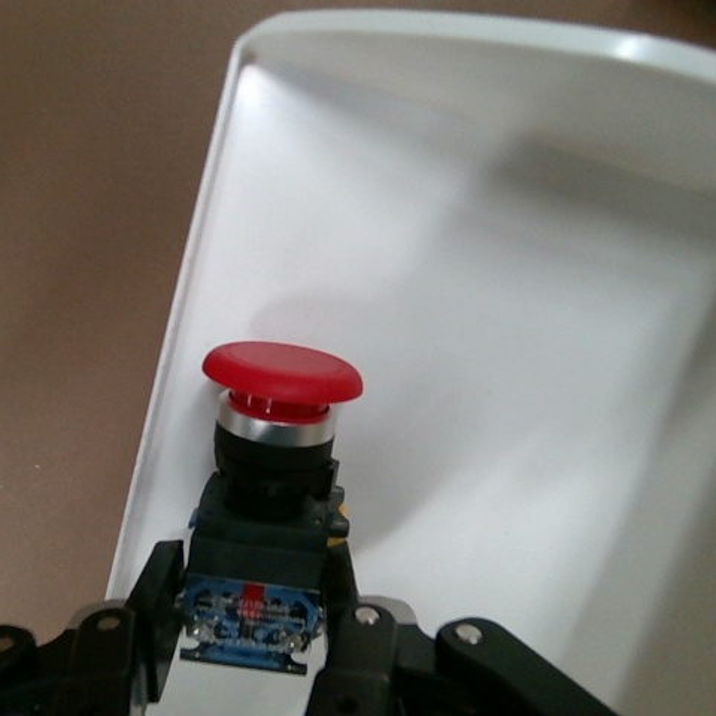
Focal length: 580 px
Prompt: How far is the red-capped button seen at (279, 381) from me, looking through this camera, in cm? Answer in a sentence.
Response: The z-distance from the camera to the red-capped button seen at (279, 381) is 12.5 centimetres.

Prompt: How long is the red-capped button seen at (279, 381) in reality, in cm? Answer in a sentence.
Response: The estimate for the length of the red-capped button seen at (279, 381) is 3.6 centimetres.

